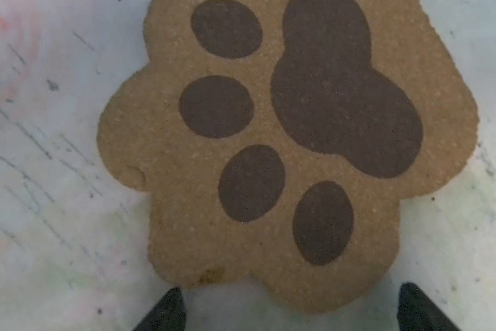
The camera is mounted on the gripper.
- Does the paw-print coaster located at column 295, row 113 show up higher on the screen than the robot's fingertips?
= yes
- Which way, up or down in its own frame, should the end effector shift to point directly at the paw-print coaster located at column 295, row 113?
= up
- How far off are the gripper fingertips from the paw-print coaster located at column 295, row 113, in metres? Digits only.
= 0.056
